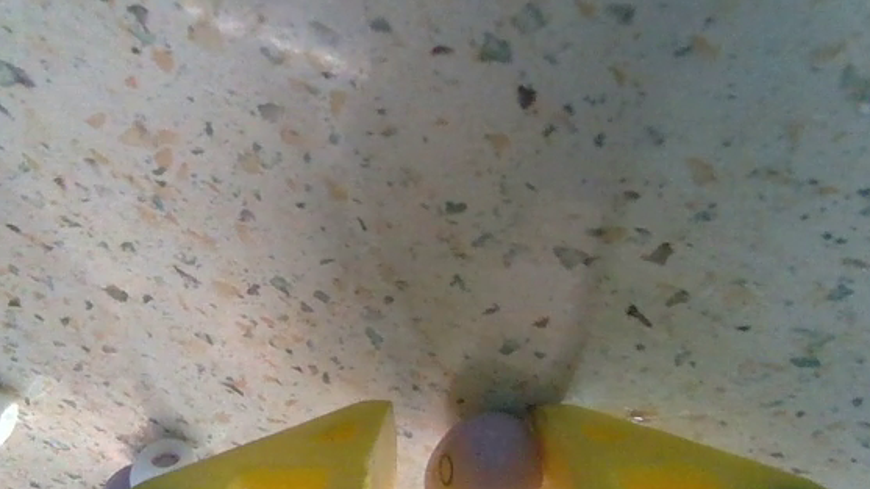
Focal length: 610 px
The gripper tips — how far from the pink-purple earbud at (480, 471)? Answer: About 0.4 in
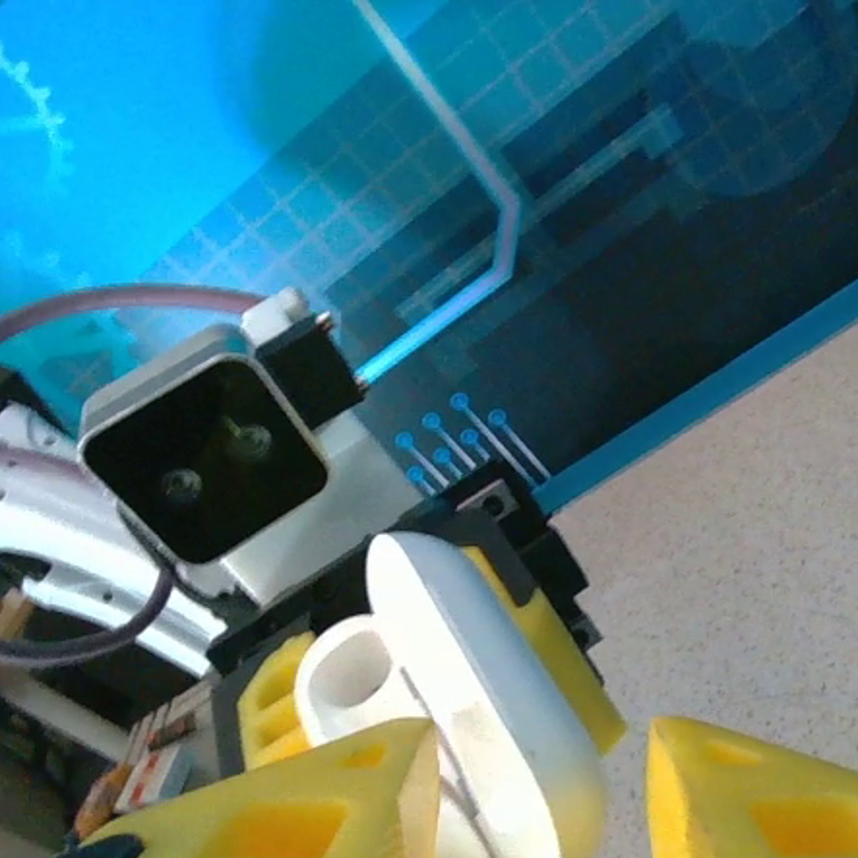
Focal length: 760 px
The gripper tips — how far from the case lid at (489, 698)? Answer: About 0.4 in
